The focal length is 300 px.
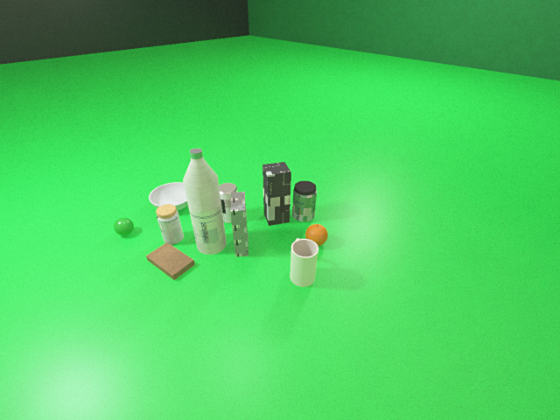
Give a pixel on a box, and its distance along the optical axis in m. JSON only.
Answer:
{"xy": [171, 261], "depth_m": 0.837}

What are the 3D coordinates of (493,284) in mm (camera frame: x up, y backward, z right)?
(-200, -806, 571)

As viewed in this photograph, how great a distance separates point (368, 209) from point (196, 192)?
615 mm

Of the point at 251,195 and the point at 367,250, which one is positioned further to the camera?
the point at 251,195

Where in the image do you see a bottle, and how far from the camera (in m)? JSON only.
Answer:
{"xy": [205, 205], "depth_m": 0.783}

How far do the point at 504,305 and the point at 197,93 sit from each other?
216.9 cm

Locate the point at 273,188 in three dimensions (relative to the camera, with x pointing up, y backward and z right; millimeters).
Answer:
(65, -913, -20)

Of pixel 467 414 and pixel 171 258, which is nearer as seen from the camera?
pixel 467 414

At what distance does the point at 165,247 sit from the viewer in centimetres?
88.2

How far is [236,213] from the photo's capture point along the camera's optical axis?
78.7cm

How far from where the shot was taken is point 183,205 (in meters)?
1.020

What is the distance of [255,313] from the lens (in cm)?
72.9

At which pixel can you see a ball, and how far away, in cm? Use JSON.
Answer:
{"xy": [123, 226], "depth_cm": 91.8}

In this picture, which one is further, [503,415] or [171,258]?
[171,258]

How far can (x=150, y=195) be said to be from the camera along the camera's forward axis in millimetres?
1054

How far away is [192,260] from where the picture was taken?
0.841 metres

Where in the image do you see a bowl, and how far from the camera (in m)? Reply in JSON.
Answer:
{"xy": [169, 195], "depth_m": 1.114}

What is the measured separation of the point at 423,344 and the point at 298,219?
0.499m

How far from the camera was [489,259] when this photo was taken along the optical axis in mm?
881

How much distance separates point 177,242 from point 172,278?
0.140 metres

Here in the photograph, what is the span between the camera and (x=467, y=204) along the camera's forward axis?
1.105 m
